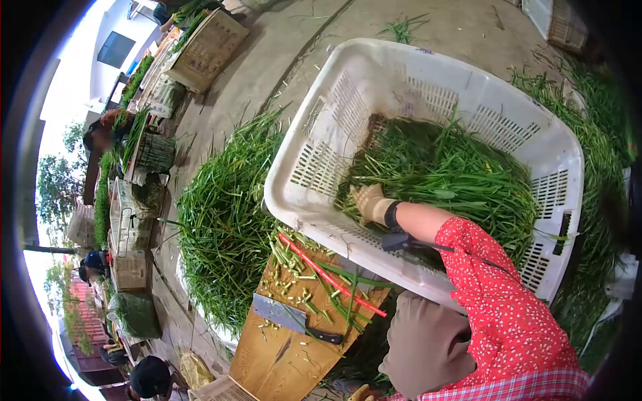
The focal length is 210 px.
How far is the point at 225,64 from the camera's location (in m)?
1.181

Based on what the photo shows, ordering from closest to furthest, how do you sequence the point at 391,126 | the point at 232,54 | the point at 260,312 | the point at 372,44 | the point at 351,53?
the point at 372,44 < the point at 351,53 < the point at 260,312 < the point at 391,126 < the point at 232,54

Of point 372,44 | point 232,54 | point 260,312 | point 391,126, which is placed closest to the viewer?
point 372,44

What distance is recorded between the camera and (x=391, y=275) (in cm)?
31.5

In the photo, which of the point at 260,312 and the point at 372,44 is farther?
the point at 260,312

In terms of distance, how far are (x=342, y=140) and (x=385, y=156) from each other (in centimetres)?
15.7

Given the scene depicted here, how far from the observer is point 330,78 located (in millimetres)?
403

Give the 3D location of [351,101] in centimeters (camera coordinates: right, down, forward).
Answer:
(6.0, -31.4, 54.3)

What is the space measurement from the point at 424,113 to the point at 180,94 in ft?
6.633

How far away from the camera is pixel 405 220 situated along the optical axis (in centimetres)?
39.0

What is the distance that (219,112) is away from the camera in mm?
1084

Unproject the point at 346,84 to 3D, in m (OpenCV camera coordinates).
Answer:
(0.039, -0.329, 0.471)

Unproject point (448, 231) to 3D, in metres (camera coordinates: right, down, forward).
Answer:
(0.184, 0.035, 0.285)

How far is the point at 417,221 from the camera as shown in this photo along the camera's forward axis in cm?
37.1

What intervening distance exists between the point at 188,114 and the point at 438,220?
5.966ft

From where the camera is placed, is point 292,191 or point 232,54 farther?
point 232,54

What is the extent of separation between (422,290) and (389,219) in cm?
17.4

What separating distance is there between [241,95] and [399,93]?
961 millimetres

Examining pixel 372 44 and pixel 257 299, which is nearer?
pixel 372 44

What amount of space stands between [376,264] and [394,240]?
0.337ft

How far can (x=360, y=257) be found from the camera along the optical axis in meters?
0.336

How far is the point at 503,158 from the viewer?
1.451ft

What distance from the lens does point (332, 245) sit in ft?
1.151
